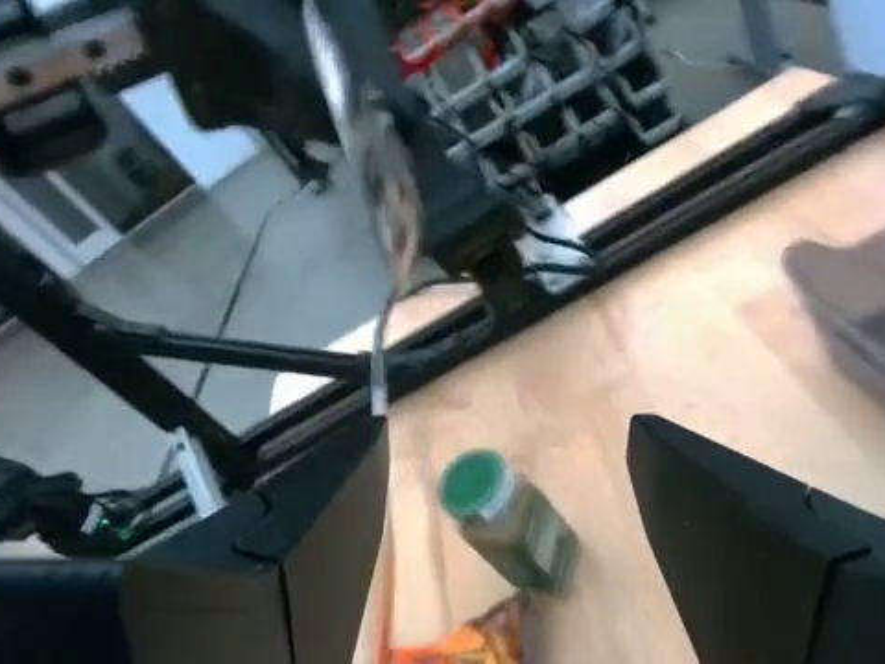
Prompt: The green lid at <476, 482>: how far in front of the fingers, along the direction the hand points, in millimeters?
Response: about 194 millimeters

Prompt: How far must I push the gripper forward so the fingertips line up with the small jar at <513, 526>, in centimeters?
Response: about 18.3 centimeters

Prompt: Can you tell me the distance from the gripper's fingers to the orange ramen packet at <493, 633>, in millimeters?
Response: about 318 millimeters

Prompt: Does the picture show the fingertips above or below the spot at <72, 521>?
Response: above

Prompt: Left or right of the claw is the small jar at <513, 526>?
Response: right

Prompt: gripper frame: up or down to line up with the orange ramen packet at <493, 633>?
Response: down

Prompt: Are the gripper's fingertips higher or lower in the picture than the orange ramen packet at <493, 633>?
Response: higher

